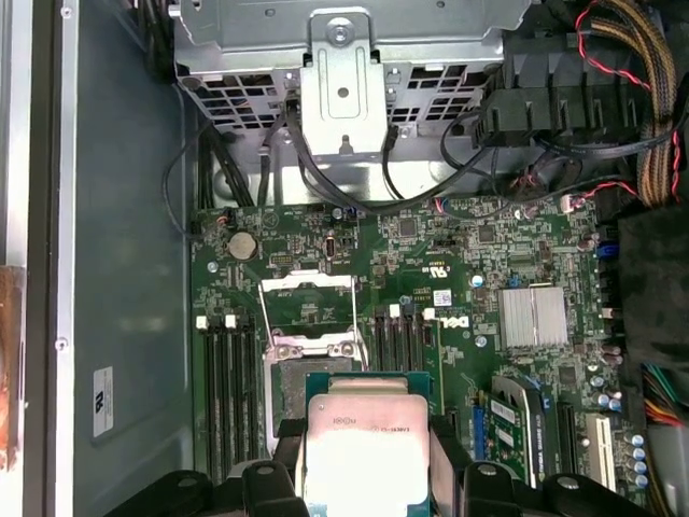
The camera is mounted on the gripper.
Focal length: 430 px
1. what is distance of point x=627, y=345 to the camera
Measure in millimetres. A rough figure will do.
284
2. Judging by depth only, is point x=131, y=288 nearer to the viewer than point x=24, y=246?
yes
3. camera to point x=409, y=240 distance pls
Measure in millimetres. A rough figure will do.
318
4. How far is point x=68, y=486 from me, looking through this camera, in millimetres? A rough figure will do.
161
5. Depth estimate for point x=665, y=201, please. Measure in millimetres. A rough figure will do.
255
